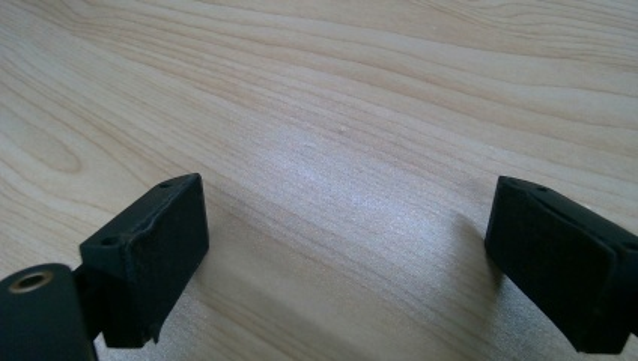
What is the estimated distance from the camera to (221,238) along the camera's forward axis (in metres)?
0.10

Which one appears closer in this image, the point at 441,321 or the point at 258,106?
the point at 441,321

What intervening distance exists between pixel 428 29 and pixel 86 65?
0.472 ft

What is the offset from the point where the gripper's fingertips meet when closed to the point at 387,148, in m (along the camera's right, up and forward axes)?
(0.016, 0.018, 0.003)

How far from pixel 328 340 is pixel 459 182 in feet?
0.21

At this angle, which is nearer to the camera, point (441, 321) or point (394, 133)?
point (441, 321)

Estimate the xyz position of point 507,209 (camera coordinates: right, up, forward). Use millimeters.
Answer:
(47, -7, 82)

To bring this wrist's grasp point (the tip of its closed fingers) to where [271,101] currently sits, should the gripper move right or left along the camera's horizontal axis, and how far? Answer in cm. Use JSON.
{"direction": "left", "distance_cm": 2.7}

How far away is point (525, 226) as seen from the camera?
0.248ft

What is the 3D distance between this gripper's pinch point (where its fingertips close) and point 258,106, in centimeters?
4.8

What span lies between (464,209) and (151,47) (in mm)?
138

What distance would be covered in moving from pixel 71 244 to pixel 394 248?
0.327ft

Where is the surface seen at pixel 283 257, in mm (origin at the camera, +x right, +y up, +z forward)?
(-11, -24, 99)

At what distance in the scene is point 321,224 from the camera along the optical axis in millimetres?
103

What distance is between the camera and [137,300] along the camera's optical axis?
60 millimetres

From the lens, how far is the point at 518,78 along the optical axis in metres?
0.13

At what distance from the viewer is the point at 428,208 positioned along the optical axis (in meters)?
0.11

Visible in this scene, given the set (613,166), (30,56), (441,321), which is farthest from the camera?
(30,56)

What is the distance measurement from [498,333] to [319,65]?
110mm

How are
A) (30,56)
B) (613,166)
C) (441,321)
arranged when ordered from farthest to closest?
(30,56) > (613,166) > (441,321)

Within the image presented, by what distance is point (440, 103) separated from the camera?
0.12m

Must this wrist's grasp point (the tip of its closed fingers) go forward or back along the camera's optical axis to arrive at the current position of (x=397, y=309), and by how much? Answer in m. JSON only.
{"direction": "back", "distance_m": 0.020}

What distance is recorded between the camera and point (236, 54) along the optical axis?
13.5cm

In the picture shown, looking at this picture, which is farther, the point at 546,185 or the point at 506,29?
the point at 506,29

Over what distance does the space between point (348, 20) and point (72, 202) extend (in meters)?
0.13

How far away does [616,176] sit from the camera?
111 mm

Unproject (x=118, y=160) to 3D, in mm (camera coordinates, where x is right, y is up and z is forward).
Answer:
(-70, 7, 113)
